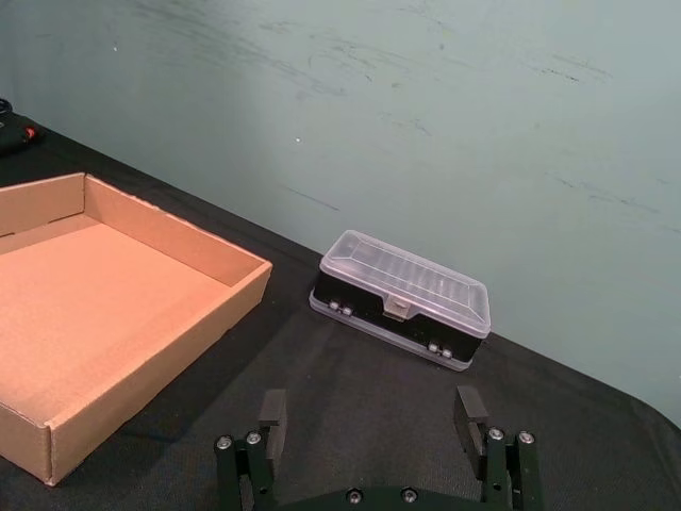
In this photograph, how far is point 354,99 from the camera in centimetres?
66.5

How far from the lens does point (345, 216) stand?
74.5 cm

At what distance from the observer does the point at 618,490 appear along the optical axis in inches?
12.28

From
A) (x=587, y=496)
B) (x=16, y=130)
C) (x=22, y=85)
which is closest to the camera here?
(x=587, y=496)

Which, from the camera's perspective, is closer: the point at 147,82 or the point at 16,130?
the point at 16,130

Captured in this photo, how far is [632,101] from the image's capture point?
1.786 ft

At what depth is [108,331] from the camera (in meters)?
0.280

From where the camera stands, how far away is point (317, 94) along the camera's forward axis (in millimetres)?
683

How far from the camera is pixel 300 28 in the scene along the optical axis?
65.4cm

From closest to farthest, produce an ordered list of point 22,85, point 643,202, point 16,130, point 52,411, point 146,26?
point 52,411, point 16,130, point 643,202, point 146,26, point 22,85

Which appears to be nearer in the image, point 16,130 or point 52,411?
point 52,411

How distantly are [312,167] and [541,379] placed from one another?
0.494m

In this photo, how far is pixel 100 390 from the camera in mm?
197

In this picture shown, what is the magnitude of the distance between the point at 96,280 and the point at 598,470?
0.416m

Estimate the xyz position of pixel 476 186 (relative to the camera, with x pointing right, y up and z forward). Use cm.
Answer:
(21.2, 10.8, 65.0)

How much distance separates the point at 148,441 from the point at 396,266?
246mm

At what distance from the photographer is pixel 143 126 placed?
82.2 centimetres

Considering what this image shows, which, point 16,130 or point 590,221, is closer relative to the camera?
point 16,130

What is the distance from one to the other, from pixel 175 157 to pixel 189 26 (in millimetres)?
237

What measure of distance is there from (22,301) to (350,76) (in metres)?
0.541

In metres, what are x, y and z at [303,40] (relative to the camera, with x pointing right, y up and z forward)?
(-0.057, 0.342, 0.660)

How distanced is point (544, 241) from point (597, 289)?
0.362ft

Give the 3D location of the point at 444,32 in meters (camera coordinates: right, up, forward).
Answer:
(0.148, 0.318, 0.590)
